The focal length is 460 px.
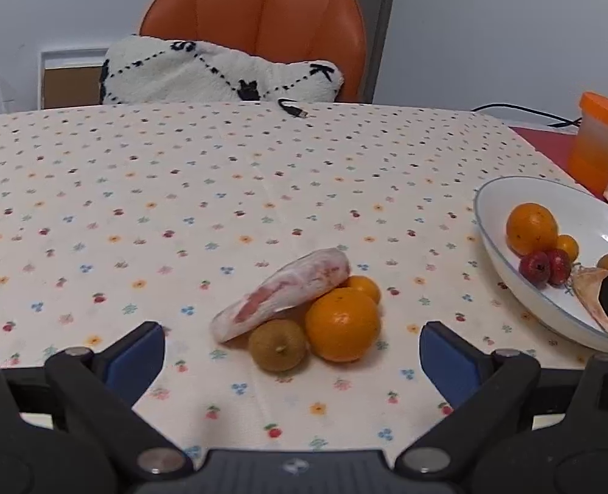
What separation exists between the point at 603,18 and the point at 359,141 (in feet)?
2.779

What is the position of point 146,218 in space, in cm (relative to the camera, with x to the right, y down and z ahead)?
(-11.2, -2.0, 30.9)

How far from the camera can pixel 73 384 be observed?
0.261 feet

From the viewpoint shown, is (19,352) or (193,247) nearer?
(19,352)

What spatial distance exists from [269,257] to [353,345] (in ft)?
0.323

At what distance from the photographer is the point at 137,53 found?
30.57 inches

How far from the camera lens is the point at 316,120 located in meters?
0.501

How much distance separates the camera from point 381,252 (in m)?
0.316

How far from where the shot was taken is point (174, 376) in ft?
0.688

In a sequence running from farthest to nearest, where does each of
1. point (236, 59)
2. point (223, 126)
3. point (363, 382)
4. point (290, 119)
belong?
1. point (236, 59)
2. point (290, 119)
3. point (223, 126)
4. point (363, 382)

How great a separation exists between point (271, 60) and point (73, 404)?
944 mm

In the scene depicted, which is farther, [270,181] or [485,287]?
[270,181]

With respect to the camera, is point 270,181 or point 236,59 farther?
point 236,59

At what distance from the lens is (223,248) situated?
29.4 centimetres

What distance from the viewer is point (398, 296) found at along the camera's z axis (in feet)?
0.923

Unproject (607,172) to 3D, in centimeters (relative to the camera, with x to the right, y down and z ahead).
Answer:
(37.8, -8.7, 46.7)

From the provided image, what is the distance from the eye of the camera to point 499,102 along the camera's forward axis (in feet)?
3.958

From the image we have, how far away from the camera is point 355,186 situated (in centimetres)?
38.3

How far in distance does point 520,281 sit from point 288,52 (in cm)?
79.9

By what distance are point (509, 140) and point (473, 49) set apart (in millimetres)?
904

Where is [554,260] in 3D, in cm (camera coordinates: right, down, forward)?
(18.1, 1.2, 29.2)

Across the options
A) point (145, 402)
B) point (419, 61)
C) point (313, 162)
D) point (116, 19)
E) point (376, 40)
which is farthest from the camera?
point (376, 40)

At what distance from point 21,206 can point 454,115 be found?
1.764ft
